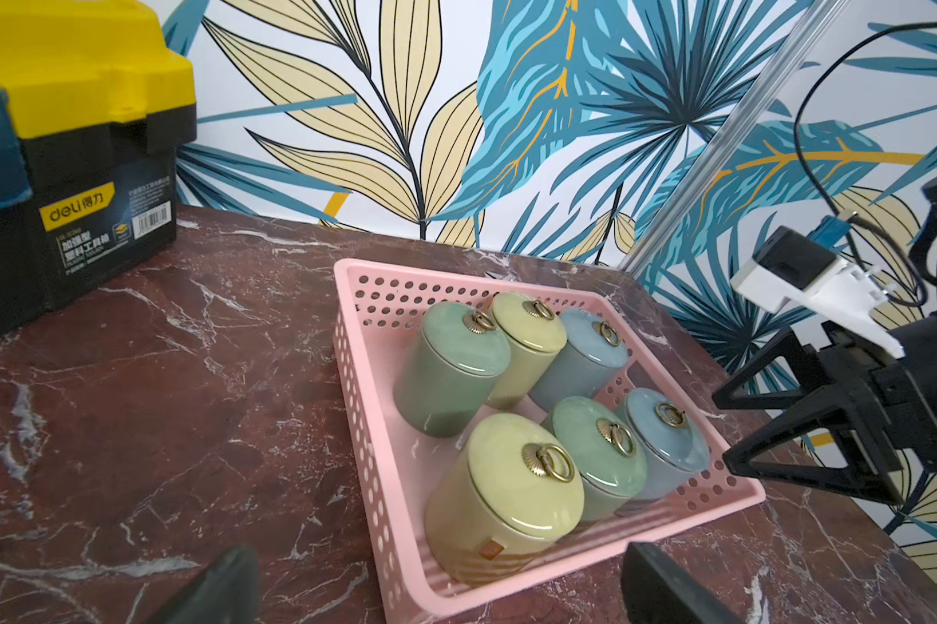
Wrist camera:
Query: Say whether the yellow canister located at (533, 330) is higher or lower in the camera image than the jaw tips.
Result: Higher.
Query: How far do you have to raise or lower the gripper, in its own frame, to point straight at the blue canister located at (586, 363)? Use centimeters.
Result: Down 10.0 centimeters.
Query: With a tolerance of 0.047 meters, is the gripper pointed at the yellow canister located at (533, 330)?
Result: No.
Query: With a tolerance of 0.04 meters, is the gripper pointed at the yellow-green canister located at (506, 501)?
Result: No.
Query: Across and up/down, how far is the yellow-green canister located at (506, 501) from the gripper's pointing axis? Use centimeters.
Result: Right 3.8 centimeters and down 8.7 centimeters.
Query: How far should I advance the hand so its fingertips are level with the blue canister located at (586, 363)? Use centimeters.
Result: ~26.4 centimeters.
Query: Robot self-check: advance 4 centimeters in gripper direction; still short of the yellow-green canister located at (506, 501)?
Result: Yes.
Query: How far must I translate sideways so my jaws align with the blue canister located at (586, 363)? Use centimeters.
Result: Right 14.4 centimeters.
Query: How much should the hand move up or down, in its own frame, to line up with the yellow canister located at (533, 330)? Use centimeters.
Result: Down 6.1 centimeters.
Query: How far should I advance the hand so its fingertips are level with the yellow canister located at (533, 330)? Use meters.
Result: ~0.254 meters.
